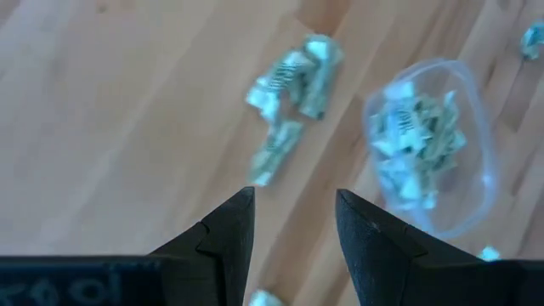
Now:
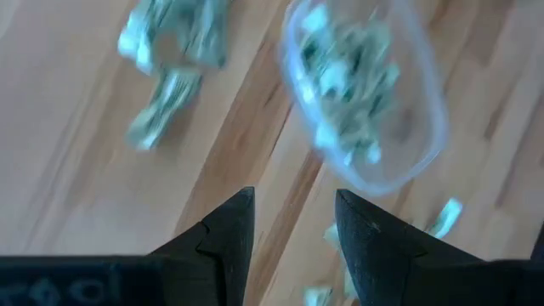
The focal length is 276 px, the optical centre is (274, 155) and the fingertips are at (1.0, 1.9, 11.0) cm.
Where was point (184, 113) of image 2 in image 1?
[288, 157]
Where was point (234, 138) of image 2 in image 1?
[321, 183]
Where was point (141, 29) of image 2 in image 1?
[271, 87]
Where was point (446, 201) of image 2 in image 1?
[484, 247]
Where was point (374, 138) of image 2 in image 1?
[432, 189]
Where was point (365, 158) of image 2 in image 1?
[423, 204]
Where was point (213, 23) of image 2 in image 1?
[322, 88]
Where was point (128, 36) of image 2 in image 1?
[257, 92]
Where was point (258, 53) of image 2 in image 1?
[348, 109]
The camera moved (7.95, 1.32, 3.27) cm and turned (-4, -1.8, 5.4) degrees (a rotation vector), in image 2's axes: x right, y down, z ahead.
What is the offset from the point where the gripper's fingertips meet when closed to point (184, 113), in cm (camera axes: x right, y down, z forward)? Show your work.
Match in image 1: (288, 157)
Lens distortion: small
Without the rotation = (288, 157) rotated by (4, 1.8, -5.4) degrees = (296, 136)
Disparity in x = 296 − 184 = 112 px
Pixels from centre = 296 − 274 = 22 px
Depth = (focal length × move right − pixels from centre × move ahead) ÷ disparity = (276 × 7.95 − 22 × 3.27) ÷ 112 = (2194.2 − 71.94) ÷ 112 = 2122.26 ÷ 112 = 18.9 cm
Right of the camera = (x − centre x) × depth ÷ focal length = (184 − 274) × 18.9 ÷ 276 = -6.2 cm
Down from the camera = (y − centre y) × depth ÷ focal length = (113 − 155) × 18.9 ÷ 276 = -2.9 cm
From the fingertips = (right, down, depth) − fingertips = (-6.2, -2.9, 18.9) − (1.0, 1.9, 11.0) = (-7.2, -4.8, 7.9) cm
Is that point where the fingertips would close? no
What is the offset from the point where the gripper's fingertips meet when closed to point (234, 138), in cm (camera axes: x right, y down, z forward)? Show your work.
Match in image 1: (321, 183)
Lens distortion: small
Without the rotation = (321, 183) rotated by (4, 1.8, -5.4) degrees = (331, 159)
Disparity in x = 331 − 234 = 97 px
Pixels from centre = 331 − 274 = 57 px
Depth = (focal length × move right − pixels from centre × move ahead) ÷ disparity = (276 × 7.95 − 57 × 3.27) ÷ 97 = (2194.2 − 186.39) ÷ 97 = 2007.81 ÷ 97 = 20.7 cm
Right of the camera = (x − centre x) × depth ÷ focal length = (234 − 274) × 20.7 ÷ 276 = -3.0 cm
Down from the camera = (y − centre y) × depth ÷ focal length = (138 − 155) × 20.7 ÷ 276 = -1.3 cm
From the fingertips = (right, down, depth) − fingertips = (-3.0, -1.3, 20.7) − (1.0, 1.9, 11.0) = (-4.0, -3.2, 9.7) cm
Is that point where the fingertips would close? no
